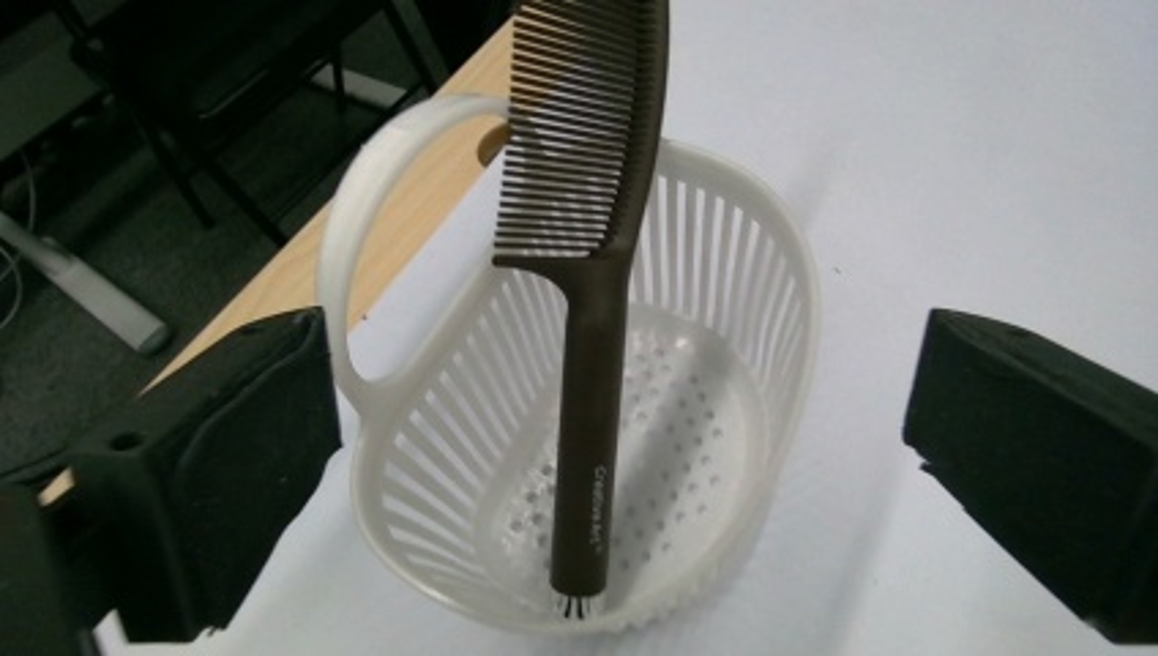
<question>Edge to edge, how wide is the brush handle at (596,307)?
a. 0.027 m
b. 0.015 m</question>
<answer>b.</answer>
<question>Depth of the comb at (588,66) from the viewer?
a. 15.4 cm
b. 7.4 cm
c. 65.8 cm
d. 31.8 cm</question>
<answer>a.</answer>
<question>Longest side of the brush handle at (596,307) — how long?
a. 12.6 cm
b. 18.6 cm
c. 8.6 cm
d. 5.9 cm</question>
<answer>c.</answer>
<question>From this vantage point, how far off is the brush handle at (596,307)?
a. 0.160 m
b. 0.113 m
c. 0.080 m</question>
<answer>a.</answer>
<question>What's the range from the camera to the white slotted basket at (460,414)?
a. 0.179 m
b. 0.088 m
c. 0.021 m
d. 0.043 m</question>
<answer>a.</answer>
